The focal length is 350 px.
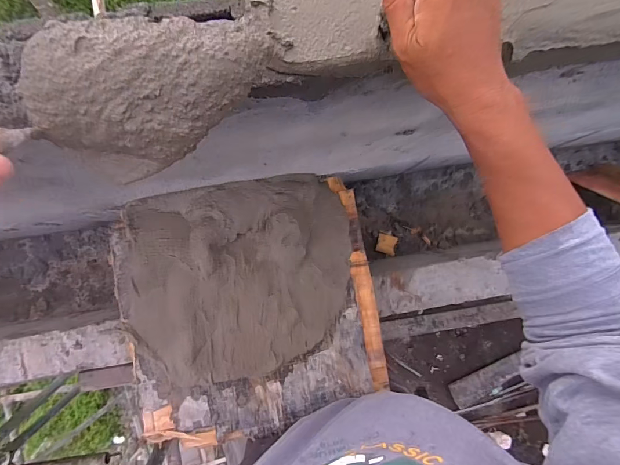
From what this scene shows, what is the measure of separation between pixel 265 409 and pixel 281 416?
0.03 m

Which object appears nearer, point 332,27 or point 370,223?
point 332,27

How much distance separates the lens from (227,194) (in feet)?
2.25

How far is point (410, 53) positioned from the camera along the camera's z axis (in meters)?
0.27

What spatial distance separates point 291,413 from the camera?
684 millimetres

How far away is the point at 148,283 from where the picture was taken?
2.272ft

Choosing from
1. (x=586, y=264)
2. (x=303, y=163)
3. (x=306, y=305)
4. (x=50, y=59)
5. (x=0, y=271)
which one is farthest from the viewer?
(x=0, y=271)

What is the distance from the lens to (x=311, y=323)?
701 mm

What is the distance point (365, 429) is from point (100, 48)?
1.560 feet

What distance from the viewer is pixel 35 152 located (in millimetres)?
409

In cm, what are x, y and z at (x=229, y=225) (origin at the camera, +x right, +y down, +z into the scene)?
(-15.9, -1.4, 69.7)

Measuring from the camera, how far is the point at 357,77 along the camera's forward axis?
1.164 feet

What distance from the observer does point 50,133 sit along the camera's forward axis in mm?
264

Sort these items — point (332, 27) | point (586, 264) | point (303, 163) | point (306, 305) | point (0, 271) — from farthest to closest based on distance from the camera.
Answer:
point (0, 271) → point (306, 305) → point (303, 163) → point (332, 27) → point (586, 264)

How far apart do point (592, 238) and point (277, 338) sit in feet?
1.79

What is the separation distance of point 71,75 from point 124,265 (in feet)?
1.74

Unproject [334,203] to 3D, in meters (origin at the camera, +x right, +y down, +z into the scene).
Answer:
(0.052, -0.062, 0.747)

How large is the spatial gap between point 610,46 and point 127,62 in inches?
18.14

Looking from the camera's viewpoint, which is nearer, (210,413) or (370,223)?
(210,413)

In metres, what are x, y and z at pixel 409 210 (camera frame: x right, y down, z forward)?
(0.295, -0.064, 1.038)

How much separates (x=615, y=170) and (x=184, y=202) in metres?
1.24

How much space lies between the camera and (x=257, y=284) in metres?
0.71

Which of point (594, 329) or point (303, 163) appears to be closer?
point (594, 329)
